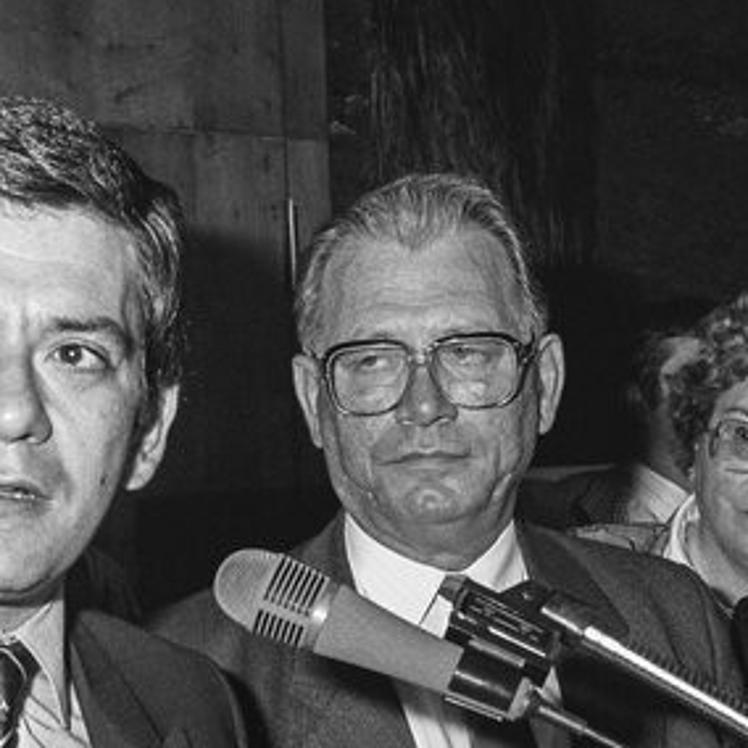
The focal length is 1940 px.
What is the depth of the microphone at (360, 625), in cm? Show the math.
Edges: (216, 573), (546, 688)
True size parallel to the image plane ≈ 23.2 cm
Size in the image = √((546 - 216)² + (688 - 573)²) = 349 px
Distance from the camera = focal length · true size / size in the image = 1940 · 23.2 / 349 = 129.0 cm
